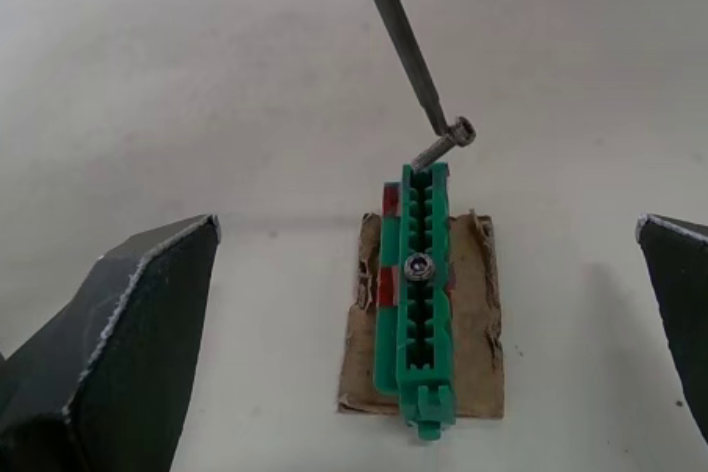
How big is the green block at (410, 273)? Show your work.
Actual span ≈ 4.7 cm
Endpoints: (407, 164), (416, 426)
Span in pixels = √((416 - 407)² + (426 - 164)²) = 262 px
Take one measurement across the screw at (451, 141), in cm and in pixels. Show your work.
Actual span ≈ 1.3 cm
Endpoints: (421, 170), (471, 124)
Span in pixels = √((471 - 421)² + (170 - 124)²) = 68 px
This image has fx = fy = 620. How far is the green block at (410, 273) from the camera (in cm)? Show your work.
Distance from the camera = focal length · actual span / span in pixels = 620 · 4.7 / 262 = 11.1 cm
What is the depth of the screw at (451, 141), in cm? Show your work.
Distance from the camera = focal length · actual span / span in pixels = 620 · 1.3 / 68 = 11.9 cm
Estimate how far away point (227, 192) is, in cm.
14.6
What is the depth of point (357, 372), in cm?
11.2
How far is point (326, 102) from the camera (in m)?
0.161
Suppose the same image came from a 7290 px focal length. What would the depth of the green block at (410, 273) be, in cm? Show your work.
Distance from the camera = focal length · actual span / span in pixels = 7290 · 4.7 / 262 = 130.8 cm
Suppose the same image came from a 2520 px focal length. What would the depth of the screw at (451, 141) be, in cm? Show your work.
Distance from the camera = focal length · actual span / span in pixels = 2520 · 1.3 / 68 = 48.2 cm
